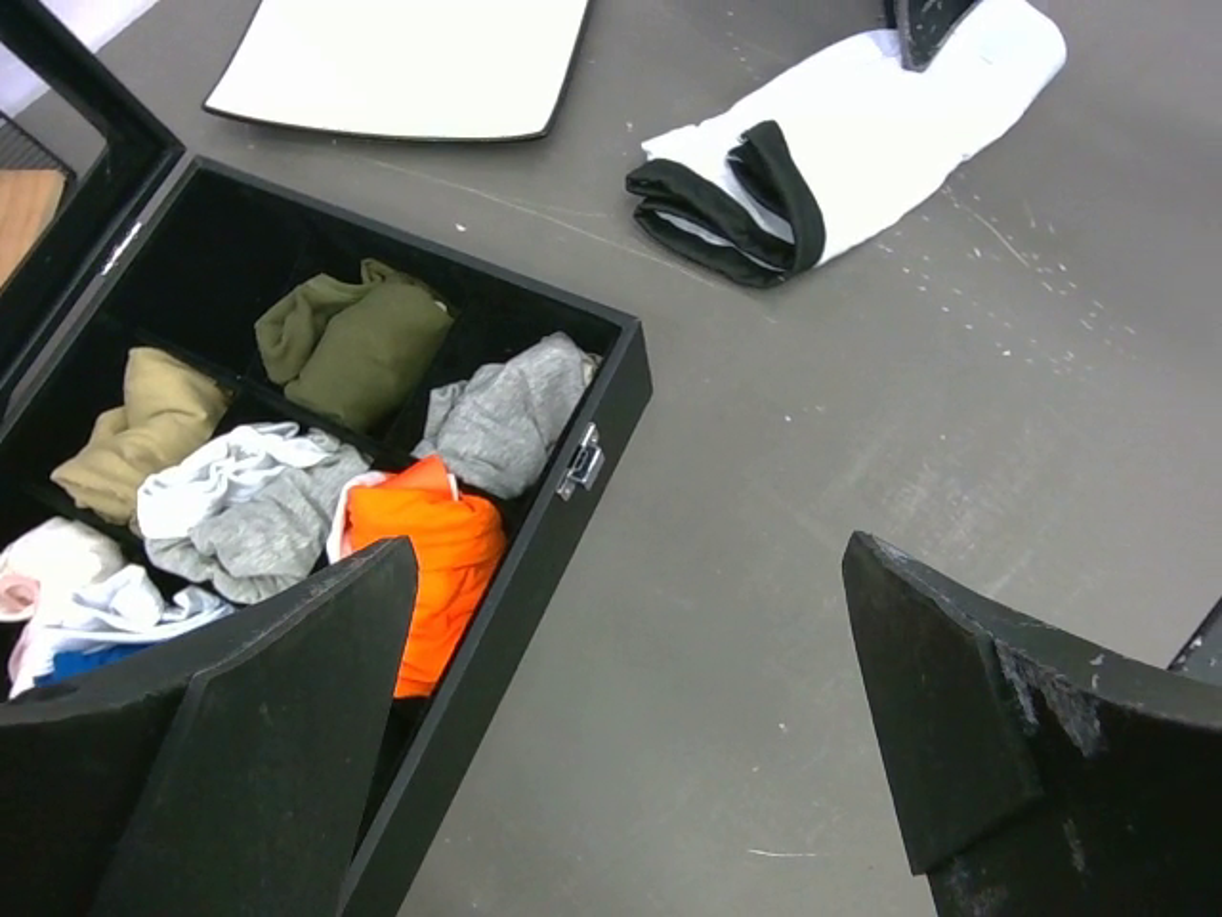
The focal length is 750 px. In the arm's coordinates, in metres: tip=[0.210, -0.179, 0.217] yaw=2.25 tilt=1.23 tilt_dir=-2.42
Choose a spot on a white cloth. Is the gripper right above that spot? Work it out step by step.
White cloth: at (875, 132)
Going straight down, the gripper lands at: (681, 656)
Gap right in the picture ≈ 0.108 m
Gap up in the picture ≈ 0.257 m
Picture right, in the arm's axes = (cos(yaw), sin(yaw)) = (cos(2.25), sin(2.25)) = (-0.628, 0.778)
Picture up, in the arm's axes = (-sin(yaw), cos(yaw)) = (-0.778, -0.628)
Move = gap right × picture right + gap up × picture up = 0.108 × (-0.628, 0.778) + 0.257 × (-0.778, -0.628) = (-0.268, -0.077) m
New position = tip + move = (0.210, -0.179) + (-0.268, -0.077) = (-0.058, -0.256) m
Distance to move = √((-0.268)² + (-0.077)²) = 0.279 m
Lined up (within 0.02 m)? 0.279 ≥ 0.02, so no
